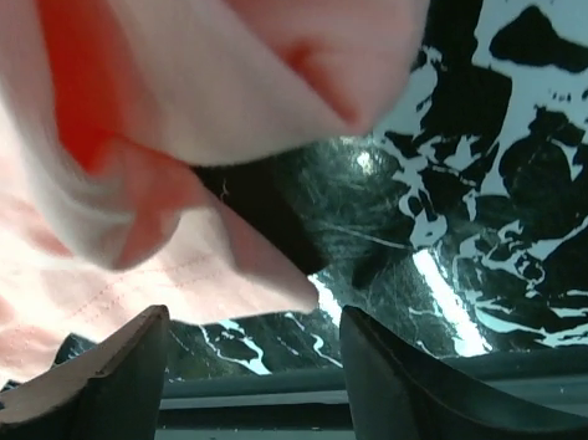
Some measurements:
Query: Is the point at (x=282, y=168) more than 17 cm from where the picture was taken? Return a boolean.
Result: false
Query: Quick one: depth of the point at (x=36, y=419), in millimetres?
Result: Close to 63 mm.
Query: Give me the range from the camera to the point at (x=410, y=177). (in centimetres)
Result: About 12.0 cm from the camera.
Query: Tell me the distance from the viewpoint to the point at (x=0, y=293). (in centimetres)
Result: Maybe 16.9 cm.
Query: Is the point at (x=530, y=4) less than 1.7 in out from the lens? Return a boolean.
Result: false
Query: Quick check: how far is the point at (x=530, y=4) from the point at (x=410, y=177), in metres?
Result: Best guess: 0.042 m.
